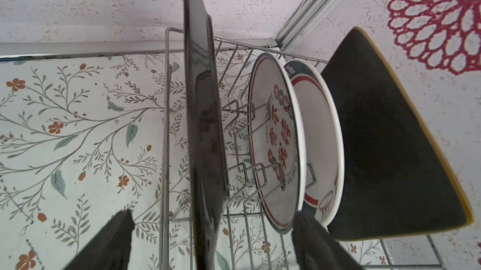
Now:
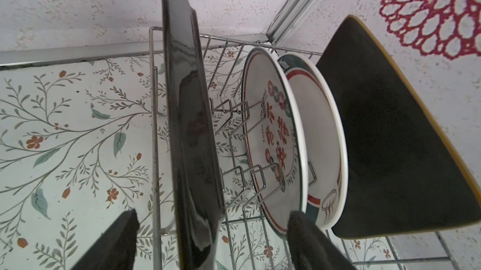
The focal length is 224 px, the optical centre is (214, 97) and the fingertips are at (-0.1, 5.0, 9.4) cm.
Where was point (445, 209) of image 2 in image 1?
[434, 215]
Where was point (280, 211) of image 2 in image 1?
[280, 208]
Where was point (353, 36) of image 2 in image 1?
[358, 47]
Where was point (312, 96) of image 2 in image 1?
[316, 101]
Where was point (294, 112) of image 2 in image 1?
[296, 115]
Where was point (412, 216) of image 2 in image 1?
[404, 220]
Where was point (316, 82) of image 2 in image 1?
[320, 89]
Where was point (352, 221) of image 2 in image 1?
[348, 223]
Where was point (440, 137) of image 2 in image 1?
[434, 148]
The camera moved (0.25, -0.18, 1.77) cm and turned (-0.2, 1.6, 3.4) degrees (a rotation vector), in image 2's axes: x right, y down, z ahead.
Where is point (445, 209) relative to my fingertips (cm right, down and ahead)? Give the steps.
In image 1: (434, 215)
Lens distortion: small, but non-square pixels can throw off triangulation
Depth by eye: about 17.3 cm
Right of the camera: about 18.0 cm
Down from the camera: about 8.2 cm
Offset = (right, down, depth) - fingertips = (18.0, 8.2, 17.3) - (-0.1, 5.0, 9.4) = (18.1, 3.2, 7.9) cm
Between the fingers? no
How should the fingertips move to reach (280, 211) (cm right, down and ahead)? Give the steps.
In image 1: (280, 208)
Lens distortion: small
With the camera's turn undone = (280, 208) rotated by (0.2, -1.6, -3.4) degrees = (280, 202)
Parallax in y = 202 - 211 = -9 px, too small to triangulate
Depth by eye: about 25.5 cm
Right of the camera: about 7.6 cm
Down from the camera: about 12.2 cm
Offset = (right, down, depth) - fingertips = (7.6, 12.2, 25.5) - (-0.1, 5.0, 9.4) = (7.7, 7.2, 16.1) cm
Between the fingers? no
